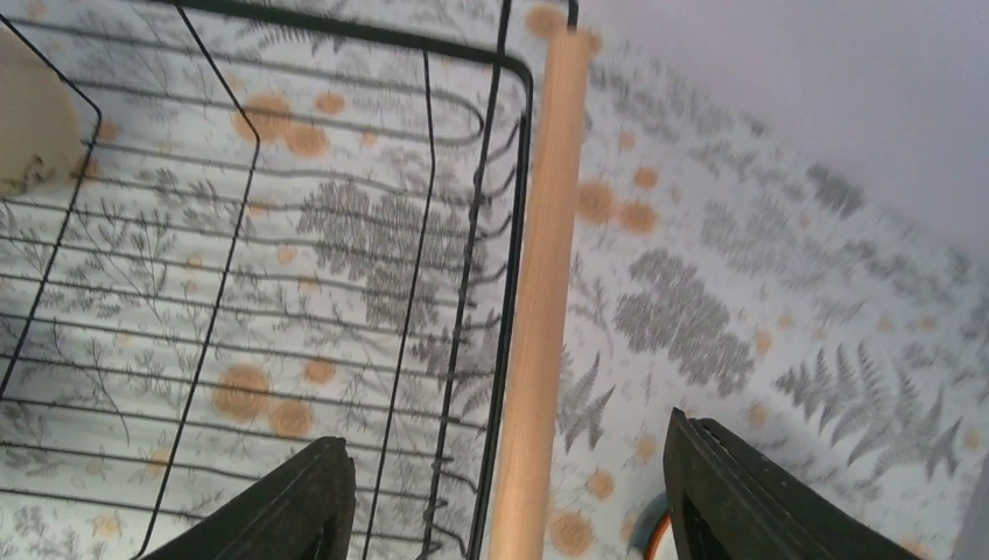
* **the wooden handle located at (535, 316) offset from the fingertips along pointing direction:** 3.5 inches
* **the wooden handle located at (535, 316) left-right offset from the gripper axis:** Right 0.4 inches
